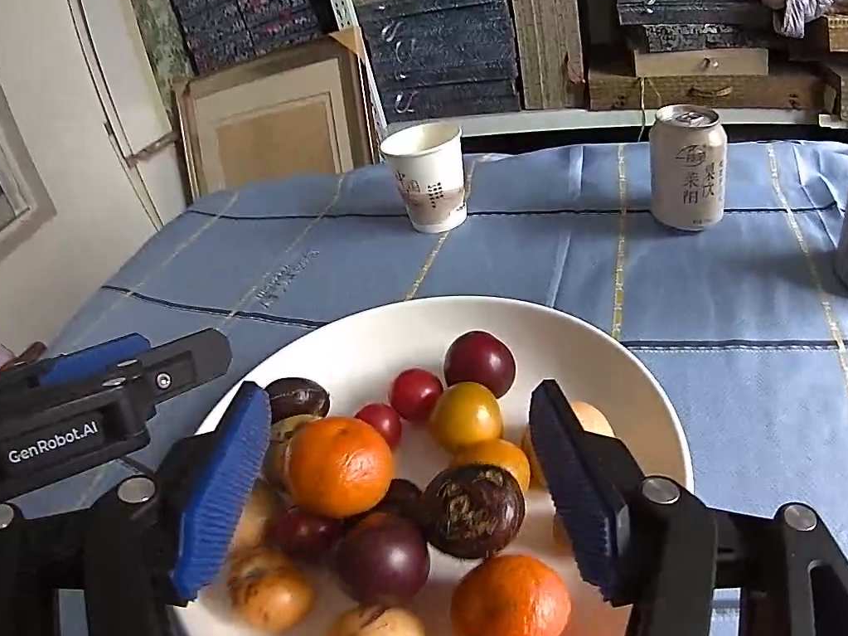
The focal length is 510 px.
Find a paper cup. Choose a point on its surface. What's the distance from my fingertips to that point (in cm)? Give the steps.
Where the fingertips would meet: at (406, 400), depth ≈ 12.9 cm
Paper cup: at (428, 178), depth ≈ 43.3 cm
Forward = object depth − fingertip depth = 43.3 − 12.9 = 30.4 cm
Right of the fingertips ≈ 2.2 cm
Down from the fingertips ≈ -10.6 cm
Total distance = √(forward² + right² + down²) = √(30.4² + 2.2² + (-10.6)²) = 32.3 cm
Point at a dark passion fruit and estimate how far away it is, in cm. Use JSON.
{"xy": [474, 510], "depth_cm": 17.3}
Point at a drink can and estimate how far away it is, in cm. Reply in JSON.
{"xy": [687, 166], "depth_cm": 33.6}
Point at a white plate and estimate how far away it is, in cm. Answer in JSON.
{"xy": [648, 384], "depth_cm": 22.4}
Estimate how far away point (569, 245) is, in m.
0.40
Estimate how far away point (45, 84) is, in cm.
109.3
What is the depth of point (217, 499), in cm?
8.5
